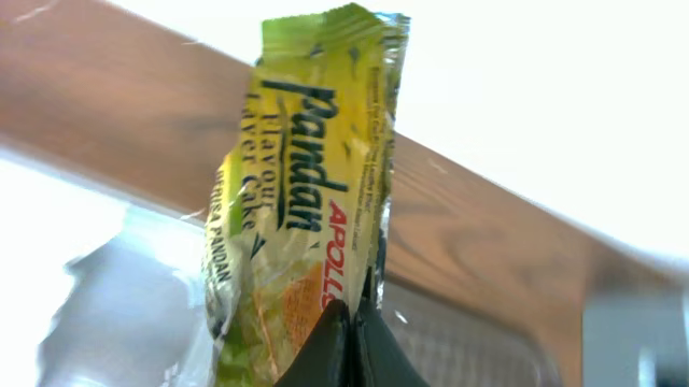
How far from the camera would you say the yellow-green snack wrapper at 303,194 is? 0.101 m
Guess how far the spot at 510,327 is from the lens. 0.378 m
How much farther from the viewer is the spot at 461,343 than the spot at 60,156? 0.081 m
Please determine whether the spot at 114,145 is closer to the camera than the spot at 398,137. yes
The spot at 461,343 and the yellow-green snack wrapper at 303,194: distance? 0.316 m
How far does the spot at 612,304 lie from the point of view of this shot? 0.415 m
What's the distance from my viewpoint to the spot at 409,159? 0.401 m
